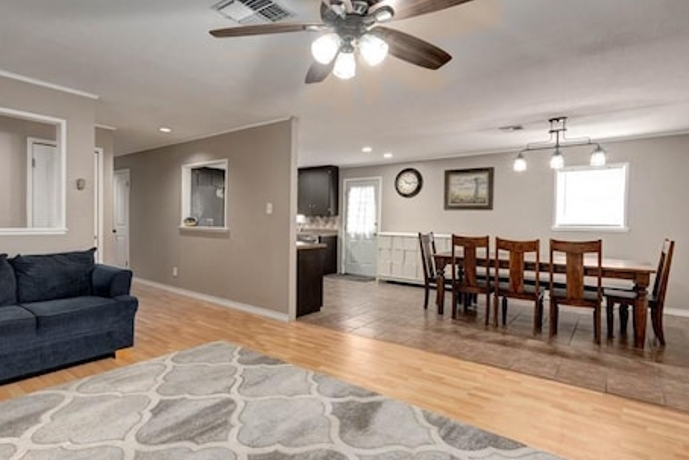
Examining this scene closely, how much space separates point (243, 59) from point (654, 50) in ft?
9.32

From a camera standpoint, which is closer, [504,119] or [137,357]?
[137,357]

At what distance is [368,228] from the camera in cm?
840

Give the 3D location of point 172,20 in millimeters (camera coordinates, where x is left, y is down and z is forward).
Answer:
(1052, -1266, 2232)

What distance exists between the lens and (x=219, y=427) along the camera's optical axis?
219cm

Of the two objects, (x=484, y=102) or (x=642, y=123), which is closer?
(x=484, y=102)

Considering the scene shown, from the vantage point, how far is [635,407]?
2821 mm

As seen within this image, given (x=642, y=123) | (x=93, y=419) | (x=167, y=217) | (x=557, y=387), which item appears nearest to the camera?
(x=93, y=419)

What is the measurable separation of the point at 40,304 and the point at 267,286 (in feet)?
7.98

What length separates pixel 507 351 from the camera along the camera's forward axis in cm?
382

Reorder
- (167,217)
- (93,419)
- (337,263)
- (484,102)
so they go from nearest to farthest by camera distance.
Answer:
(93,419) < (484,102) < (167,217) < (337,263)

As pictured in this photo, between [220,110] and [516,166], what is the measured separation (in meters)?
3.82

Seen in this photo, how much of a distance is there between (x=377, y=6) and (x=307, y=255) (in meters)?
3.56

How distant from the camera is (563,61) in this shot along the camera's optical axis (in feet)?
10.1

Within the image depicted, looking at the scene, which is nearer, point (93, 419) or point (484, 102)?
point (93, 419)

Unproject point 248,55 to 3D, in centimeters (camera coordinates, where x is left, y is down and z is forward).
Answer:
(72, -127, 275)

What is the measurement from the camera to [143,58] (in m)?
2.78

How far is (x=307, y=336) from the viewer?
160 inches

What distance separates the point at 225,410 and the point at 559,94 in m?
3.91

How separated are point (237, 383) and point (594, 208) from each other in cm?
578

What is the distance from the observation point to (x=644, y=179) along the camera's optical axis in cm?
581

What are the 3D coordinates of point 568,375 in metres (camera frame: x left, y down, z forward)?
(-1.71, 1.14, 3.30)

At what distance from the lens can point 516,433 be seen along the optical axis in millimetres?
2394
